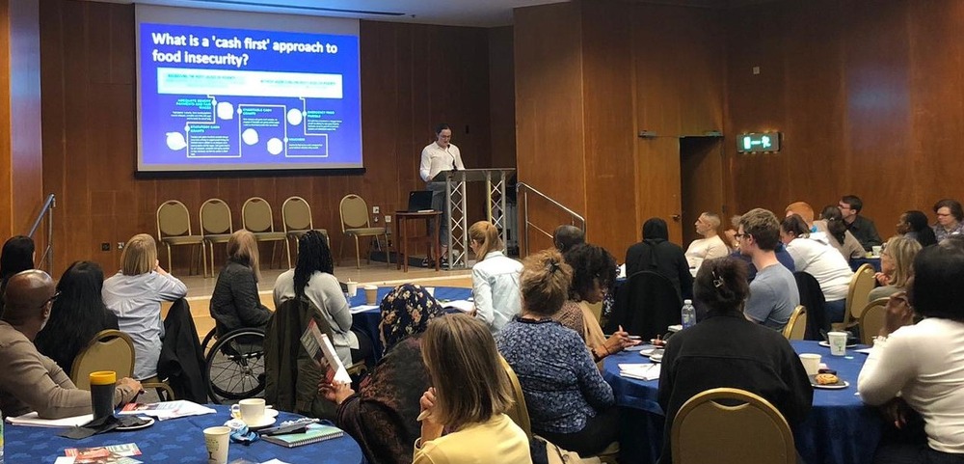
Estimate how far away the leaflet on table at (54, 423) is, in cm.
276.8
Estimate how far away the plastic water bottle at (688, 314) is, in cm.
401.2
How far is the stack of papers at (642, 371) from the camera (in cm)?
356.5
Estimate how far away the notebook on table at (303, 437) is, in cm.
257.0
